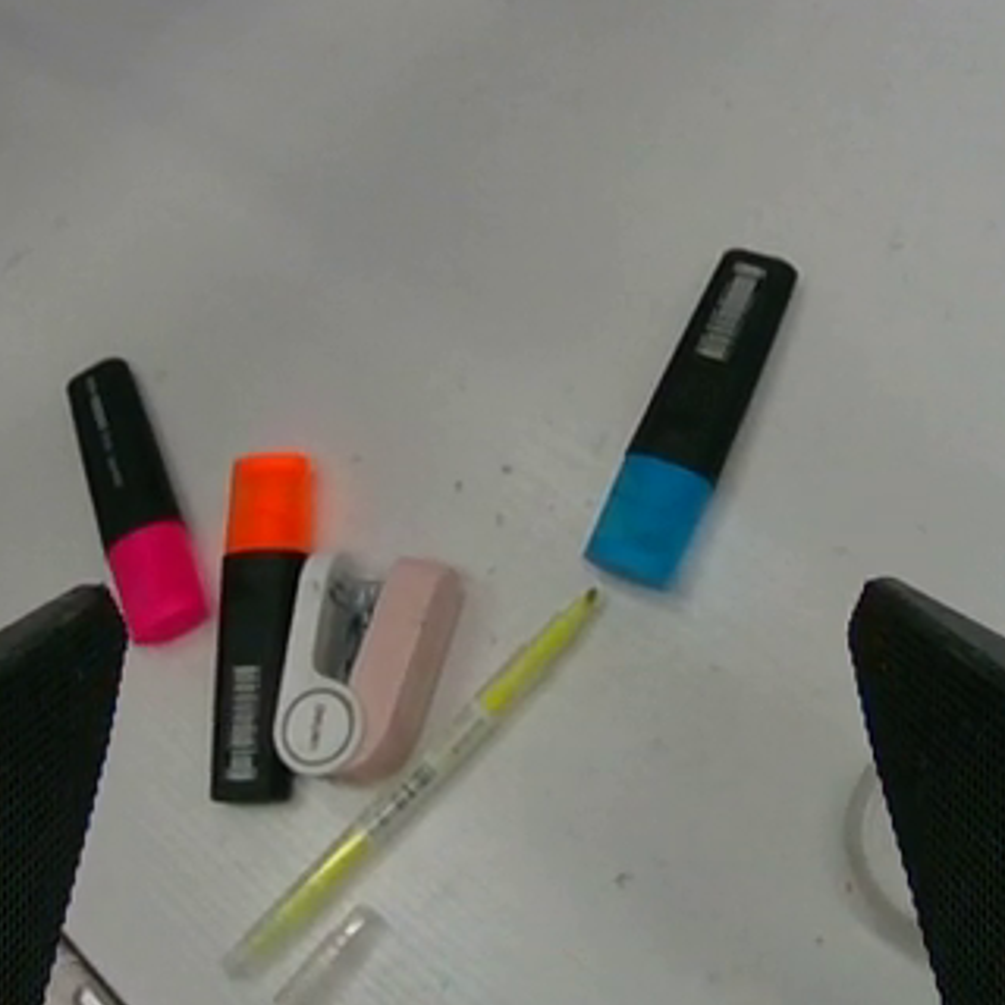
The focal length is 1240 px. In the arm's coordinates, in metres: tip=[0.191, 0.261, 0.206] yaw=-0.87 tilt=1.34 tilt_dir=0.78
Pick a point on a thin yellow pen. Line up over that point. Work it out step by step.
Thin yellow pen: pixel (526, 670)
Spot straight below the gripper: (730, 823)
Offset right in the picture: about -0.053 m
Offset up in the picture: about 0.043 m
Picture right, in the arm's axes = (cos(yaw), sin(yaw)) = (cos(-0.87), sin(-0.87)) = (0.645, -0.764)
Picture up, in the arm's axes = (-sin(yaw), cos(yaw)) = (0.764, 0.645)
Move = offset right * picture right + offset up * picture up = -0.053 * (0.645, -0.764) + 0.043 * (0.764, 0.645) = (-0.001, 0.068) m
New position = tip + move = (0.191, 0.261) + (-0.001, 0.068) = (0.190, 0.329) m
Distance to move = sqrt((-0.001)^2 + 0.068^2) = 0.068 m
Lined up to begin with (within 0.02 m)? 0.068 >= 0.02, so no
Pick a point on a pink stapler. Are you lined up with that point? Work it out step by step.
Pink stapler: pixel (365, 648)
Spot straight below the gripper: (730, 823)
Offset right in the picture: about -0.092 m
Offset up in the picture: about 0.048 m
Picture right, in the arm's axes = (cos(yaw), sin(yaw)) = (cos(-0.87), sin(-0.87)) = (0.645, -0.764)
Picture up, in the arm's axes = (-sin(yaw), cos(yaw)) = (0.764, 0.645)
Move = offset right * picture right + offset up * picture up = -0.092 * (0.645, -0.764) + 0.048 * (0.764, 0.645) = (-0.023, 0.101) m
New position = tip + move = (0.191, 0.261) + (-0.023, 0.101) = (0.168, 0.362) m
Distance to move = sqrt((-0.023)^2 + 0.101^2) = 0.104 m
Lined up (within 0.02 m)? 0.104 >= 0.02, so no
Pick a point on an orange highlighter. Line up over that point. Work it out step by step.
Orange highlighter: pixel (268, 548)
Spot straight below the gripper: (730, 823)
Offset right in the picture: about -0.128 m
Offset up in the picture: about 0.083 m
Picture right, in the arm's axes = (cos(yaw), sin(yaw)) = (cos(-0.87), sin(-0.87)) = (0.645, -0.764)
Picture up, in the arm's axes = (-sin(yaw), cos(yaw)) = (0.764, 0.645)
Move = offset right * picture right + offset up * picture up = -0.128 * (0.645, -0.764) + 0.083 * (0.764, 0.645) = (-0.019, 0.151) m
New position = tip + move = (0.191, 0.261) + (-0.019, 0.151) = (0.172, 0.412) m
Distance to move = sqrt((-0.019)^2 + 0.151^2) = 0.152 m
Lined up to begin with (within 0.02 m)? 0.152 >= 0.02, so no
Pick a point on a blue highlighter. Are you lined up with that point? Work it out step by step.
Blue highlighter: pixel (686, 434)
Spot straight below the gripper: (730, 823)
Offset right in the picture: about -0.002 m
Offset up in the picture: about 0.103 m
Picture right, in the arm's axes = (cos(yaw), sin(yaw)) = (cos(-0.87), sin(-0.87)) = (0.645, -0.764)
Picture up, in the arm's axes = (-sin(yaw), cos(yaw)) = (0.764, 0.645)
Move = offset right * picture right + offset up * picture up = -0.002 * (0.645, -0.764) + 0.103 * (0.764, 0.645) = (0.077, 0.068) m
New position = tip + move = (0.191, 0.261) + (0.077, 0.068) = (0.268, 0.329) m
Distance to move = sqrt(0.077^2 + 0.068^2) = 0.103 m
Lined up (within 0.02 m)? 0.103 >= 0.02, so no
